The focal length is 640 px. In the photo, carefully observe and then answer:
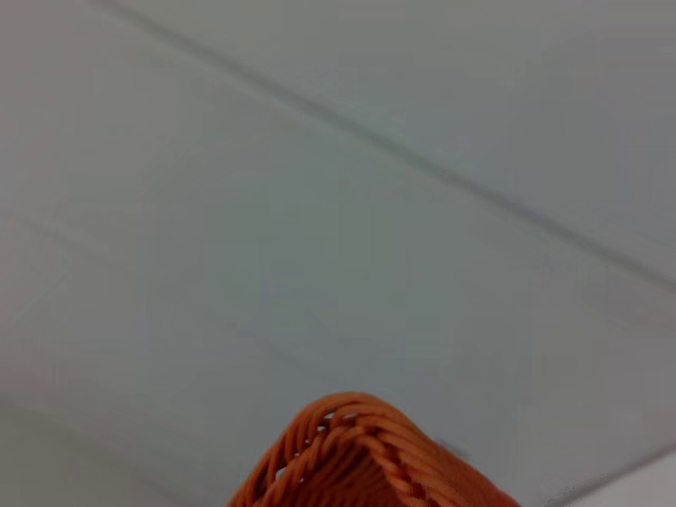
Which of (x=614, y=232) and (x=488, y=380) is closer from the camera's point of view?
(x=614, y=232)

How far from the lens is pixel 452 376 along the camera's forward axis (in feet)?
1.788

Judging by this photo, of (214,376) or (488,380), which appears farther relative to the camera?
(214,376)

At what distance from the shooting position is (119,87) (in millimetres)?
486

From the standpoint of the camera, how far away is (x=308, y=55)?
420 millimetres

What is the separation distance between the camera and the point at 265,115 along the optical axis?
1.499ft

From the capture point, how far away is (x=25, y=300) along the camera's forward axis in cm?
66.2

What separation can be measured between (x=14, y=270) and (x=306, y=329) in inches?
12.07

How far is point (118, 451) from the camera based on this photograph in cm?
78.3

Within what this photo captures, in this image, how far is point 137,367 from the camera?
68.0 cm

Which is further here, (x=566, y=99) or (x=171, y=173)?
(x=171, y=173)

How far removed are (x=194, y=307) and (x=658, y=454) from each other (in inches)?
16.49

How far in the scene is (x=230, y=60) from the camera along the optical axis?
1.452ft

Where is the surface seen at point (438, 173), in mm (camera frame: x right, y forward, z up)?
(63, 432, 55)

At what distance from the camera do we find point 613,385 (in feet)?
1.626

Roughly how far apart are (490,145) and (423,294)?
140 mm

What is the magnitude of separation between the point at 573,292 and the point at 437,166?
13.2 cm

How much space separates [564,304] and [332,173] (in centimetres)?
19.2

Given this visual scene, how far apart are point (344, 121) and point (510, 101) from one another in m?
0.112

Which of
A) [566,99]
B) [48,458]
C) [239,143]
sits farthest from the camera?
[48,458]

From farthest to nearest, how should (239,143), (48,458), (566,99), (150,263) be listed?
(48,458) → (150,263) → (239,143) → (566,99)

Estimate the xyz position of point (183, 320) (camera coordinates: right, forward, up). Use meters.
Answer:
(-0.155, 0.615, -0.063)

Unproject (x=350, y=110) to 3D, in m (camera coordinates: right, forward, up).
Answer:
(0.003, 0.432, 0.098)
